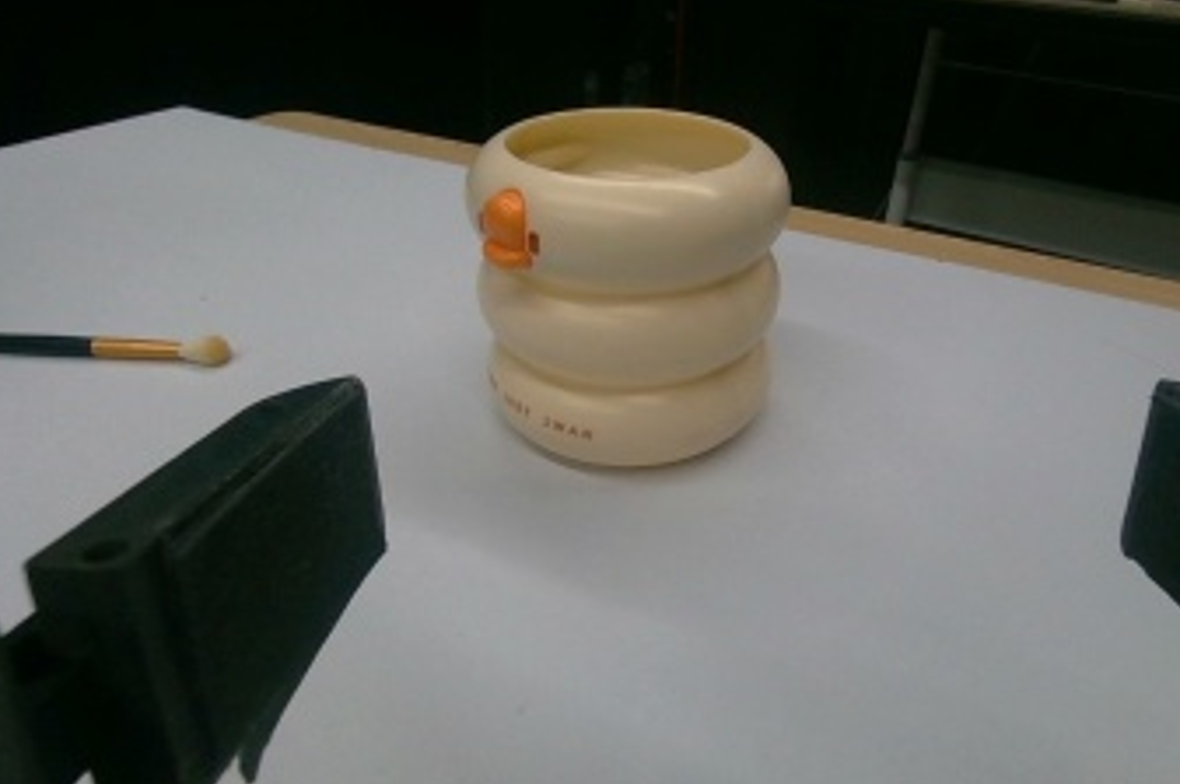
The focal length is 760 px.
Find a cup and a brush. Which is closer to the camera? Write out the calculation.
Cup: pixel (628, 281), depth ≈ 21.5 cm
Brush: pixel (78, 344), depth ≈ 29.9 cm
Depths: 21.5 < 29.9
Closer to the camera: cup
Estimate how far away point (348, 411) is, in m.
0.08
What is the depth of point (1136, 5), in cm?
101.0
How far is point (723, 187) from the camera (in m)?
0.21
